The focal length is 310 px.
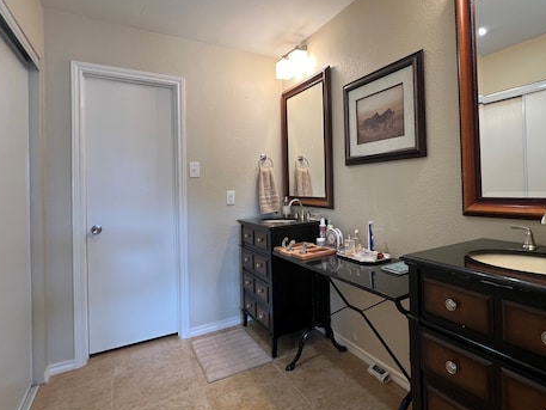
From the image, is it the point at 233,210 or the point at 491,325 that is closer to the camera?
the point at 491,325

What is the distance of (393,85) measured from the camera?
173cm

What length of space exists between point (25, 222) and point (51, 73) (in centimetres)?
103

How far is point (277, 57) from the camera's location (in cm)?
289

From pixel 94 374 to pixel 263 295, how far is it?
1192mm

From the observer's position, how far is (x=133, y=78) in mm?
2491

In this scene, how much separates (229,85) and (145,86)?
26.4 inches

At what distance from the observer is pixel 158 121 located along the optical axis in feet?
8.65

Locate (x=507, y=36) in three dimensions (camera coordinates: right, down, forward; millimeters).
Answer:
(1012, -729, 1173)

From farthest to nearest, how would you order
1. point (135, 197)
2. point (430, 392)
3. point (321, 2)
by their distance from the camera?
1. point (135, 197)
2. point (321, 2)
3. point (430, 392)

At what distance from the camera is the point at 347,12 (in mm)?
2064

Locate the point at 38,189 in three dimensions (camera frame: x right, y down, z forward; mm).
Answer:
(-1434, -111, 2136)

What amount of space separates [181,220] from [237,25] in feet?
5.24

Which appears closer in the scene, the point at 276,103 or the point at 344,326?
the point at 344,326

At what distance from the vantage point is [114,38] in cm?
241

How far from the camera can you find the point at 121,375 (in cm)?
227

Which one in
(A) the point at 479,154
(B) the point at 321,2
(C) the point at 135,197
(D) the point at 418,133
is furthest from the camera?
(C) the point at 135,197

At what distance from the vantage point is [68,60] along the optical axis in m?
2.30

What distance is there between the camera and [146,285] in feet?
8.81

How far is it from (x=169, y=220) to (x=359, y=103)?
1795mm

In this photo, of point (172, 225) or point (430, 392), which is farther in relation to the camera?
point (172, 225)

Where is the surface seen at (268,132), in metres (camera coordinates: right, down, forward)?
(-0.03, -0.70, 2.91)

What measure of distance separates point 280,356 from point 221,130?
6.09 feet
